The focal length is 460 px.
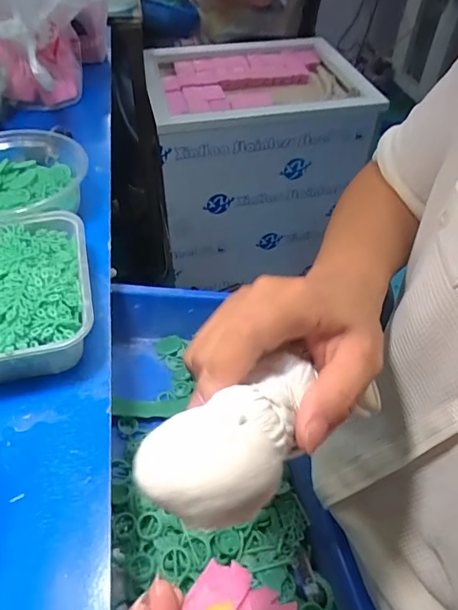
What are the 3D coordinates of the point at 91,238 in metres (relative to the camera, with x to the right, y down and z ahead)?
(-0.131, -0.063, 0.434)

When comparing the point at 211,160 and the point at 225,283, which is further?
the point at 225,283

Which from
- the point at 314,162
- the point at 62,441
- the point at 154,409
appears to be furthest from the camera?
the point at 314,162

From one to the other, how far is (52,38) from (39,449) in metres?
0.46

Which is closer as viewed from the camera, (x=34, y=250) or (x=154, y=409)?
(x=34, y=250)

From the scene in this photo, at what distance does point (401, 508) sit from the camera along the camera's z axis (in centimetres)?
31.9

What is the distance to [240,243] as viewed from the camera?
3.924 feet

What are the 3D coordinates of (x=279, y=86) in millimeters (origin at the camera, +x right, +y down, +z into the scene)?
(123, -530, 1108)

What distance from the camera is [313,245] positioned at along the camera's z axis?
4.129 ft

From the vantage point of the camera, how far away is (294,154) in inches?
40.31

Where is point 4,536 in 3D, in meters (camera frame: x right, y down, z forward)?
(-0.127, 0.132, 0.259)

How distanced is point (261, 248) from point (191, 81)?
17.28 inches

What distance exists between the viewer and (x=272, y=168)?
1.04 m

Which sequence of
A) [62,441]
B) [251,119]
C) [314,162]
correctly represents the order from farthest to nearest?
1. [314,162]
2. [251,119]
3. [62,441]

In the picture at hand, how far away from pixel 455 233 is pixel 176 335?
35.3cm

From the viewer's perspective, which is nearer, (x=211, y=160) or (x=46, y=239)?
(x=46, y=239)

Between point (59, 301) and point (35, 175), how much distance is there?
0.573 ft

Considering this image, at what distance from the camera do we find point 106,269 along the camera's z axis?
0.41m

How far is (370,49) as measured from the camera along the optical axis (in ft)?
7.23

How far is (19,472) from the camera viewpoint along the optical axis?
0.29 metres

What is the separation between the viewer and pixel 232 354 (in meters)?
0.19

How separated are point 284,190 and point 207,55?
0.41 meters

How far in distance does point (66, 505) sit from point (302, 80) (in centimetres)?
112.0
